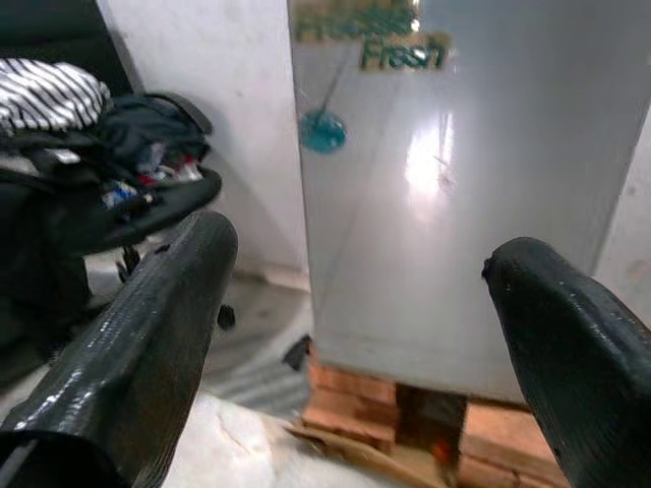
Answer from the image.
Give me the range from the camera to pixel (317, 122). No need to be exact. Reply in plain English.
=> Somewhere near 59 cm.
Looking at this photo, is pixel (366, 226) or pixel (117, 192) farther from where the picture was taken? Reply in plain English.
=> Pixel (117, 192) sits farther back.
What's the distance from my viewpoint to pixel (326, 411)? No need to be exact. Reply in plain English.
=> Pixel (326, 411) sits about 93 cm away.
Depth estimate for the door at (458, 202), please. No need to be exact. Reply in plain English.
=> About 59 cm from the camera.
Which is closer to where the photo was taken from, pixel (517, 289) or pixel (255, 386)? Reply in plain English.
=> Closer: pixel (517, 289)
